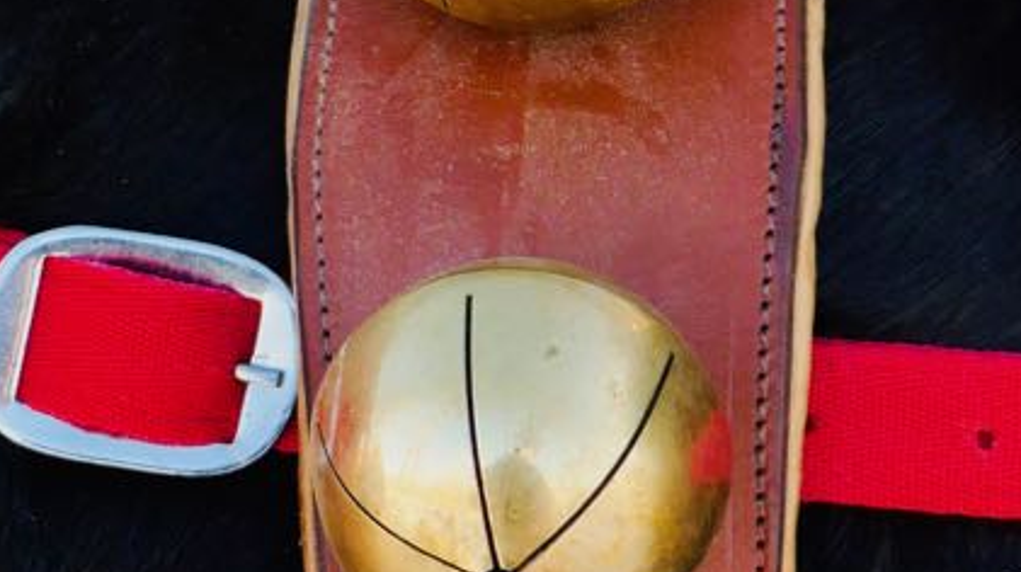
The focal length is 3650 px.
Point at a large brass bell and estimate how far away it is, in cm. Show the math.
Pixel: (517, 466)
Edge pixels: (321, 389), (709, 544)
Size in pixels = √((709 − 321)² + (544 − 389)²) = 418 px
True size ≈ 6.1 cm
Distance = focal length × true size / size in pixels = 3650 × 6.1 / 418 = 53.3 cm
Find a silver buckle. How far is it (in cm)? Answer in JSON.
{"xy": [168, 267], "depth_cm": 57.7}
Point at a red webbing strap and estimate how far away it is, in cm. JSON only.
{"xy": [864, 393], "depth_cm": 56.7}
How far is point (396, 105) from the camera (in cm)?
57.7
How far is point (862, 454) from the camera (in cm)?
56.6
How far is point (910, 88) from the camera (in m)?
0.60
